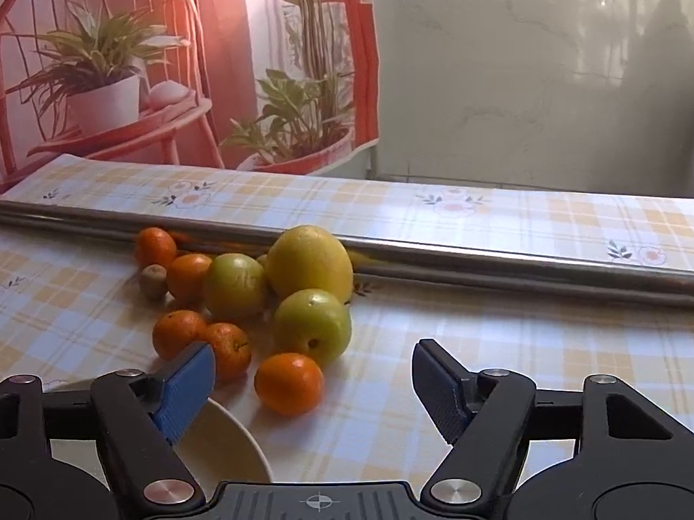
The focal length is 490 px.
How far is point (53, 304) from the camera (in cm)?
37.0
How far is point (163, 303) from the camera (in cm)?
36.0
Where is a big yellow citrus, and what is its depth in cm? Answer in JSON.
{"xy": [308, 264], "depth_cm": 30.8}
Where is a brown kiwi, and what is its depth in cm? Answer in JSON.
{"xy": [153, 280], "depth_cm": 35.3}
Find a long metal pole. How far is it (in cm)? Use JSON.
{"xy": [402, 257], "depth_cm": 34.1}
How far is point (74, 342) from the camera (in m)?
0.33
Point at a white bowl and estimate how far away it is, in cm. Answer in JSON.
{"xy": [231, 444], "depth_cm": 22.6}
